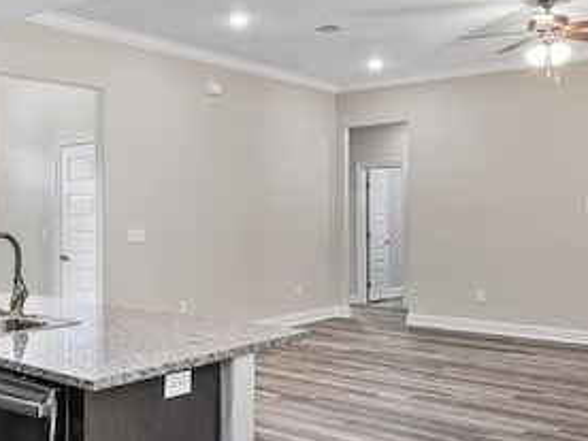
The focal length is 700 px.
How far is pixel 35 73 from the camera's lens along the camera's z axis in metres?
5.30

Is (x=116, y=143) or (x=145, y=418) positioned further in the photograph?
(x=116, y=143)

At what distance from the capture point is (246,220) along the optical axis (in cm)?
750

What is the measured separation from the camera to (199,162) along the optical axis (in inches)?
270

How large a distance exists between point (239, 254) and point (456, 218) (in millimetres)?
2605

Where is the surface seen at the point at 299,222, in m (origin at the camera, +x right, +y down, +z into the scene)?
(0.02, 0.02, 8.39)

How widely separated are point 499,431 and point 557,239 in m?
3.57

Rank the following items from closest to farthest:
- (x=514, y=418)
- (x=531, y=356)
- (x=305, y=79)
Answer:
(x=514, y=418), (x=531, y=356), (x=305, y=79)

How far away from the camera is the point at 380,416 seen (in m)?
4.90

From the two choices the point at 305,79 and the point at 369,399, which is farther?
the point at 305,79

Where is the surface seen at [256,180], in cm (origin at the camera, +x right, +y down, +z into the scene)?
(-43, -44, 767)

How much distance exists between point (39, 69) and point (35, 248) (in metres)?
2.72

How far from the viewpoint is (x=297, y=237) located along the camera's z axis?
835 cm

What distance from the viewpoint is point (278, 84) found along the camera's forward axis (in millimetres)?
8013

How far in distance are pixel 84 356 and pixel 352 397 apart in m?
3.47

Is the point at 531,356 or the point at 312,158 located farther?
the point at 312,158

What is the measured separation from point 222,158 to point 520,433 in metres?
3.82

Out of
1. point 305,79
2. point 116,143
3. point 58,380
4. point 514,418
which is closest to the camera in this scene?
point 58,380

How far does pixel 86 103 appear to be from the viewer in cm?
713

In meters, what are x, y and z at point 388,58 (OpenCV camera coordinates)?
(0.94, -1.68, 7.54)

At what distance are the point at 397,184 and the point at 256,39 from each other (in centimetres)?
547

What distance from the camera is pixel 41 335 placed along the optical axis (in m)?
2.53

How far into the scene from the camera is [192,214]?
6767 mm
